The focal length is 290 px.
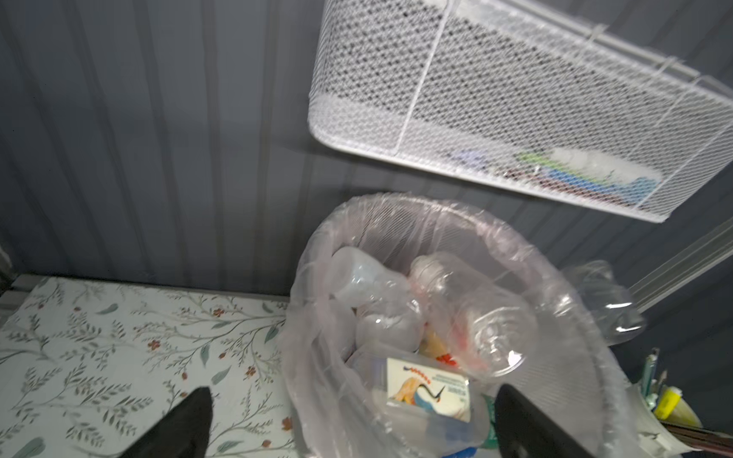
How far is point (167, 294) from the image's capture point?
0.449 metres

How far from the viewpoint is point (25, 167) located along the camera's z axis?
0.323 metres

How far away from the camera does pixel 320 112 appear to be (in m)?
0.209

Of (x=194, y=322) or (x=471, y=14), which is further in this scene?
(x=194, y=322)

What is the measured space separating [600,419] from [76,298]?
2.076ft

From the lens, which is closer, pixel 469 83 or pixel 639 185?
pixel 469 83

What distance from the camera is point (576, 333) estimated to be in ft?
0.871

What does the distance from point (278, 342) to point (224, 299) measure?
0.119 m

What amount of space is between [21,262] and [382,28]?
613 millimetres

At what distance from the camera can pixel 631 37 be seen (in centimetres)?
32.5

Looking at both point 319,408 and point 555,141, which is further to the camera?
point 555,141

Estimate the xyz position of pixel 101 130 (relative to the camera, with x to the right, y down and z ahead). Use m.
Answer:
(-0.299, -0.103, 0.310)

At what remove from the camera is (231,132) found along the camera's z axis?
0.331 meters

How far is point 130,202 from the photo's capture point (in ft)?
1.223

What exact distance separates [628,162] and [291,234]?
425 millimetres

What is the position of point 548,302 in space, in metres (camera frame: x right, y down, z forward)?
(0.179, 0.069, 0.292)

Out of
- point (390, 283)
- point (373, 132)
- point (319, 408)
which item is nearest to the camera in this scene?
point (319, 408)

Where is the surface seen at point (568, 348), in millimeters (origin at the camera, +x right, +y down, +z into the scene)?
(182, 102, 266)

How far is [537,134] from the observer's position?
31.0cm

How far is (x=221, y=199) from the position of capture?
15.27 inches

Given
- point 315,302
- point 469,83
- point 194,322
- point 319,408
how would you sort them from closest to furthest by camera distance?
1. point 319,408
2. point 315,302
3. point 469,83
4. point 194,322

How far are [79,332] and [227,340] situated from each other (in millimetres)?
194

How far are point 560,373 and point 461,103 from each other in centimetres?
24.2
